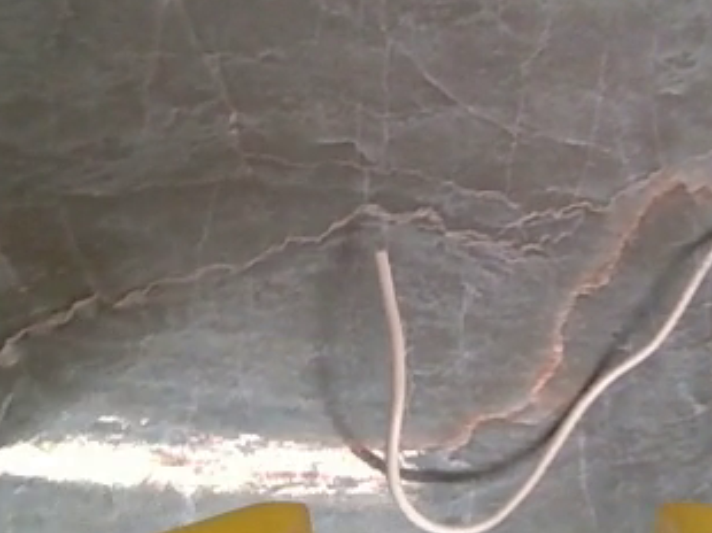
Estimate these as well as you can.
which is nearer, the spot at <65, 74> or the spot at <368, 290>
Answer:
The spot at <65, 74>
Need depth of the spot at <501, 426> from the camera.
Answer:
5.8 inches
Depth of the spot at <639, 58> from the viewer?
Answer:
5.4 inches
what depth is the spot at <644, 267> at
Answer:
5.9 inches
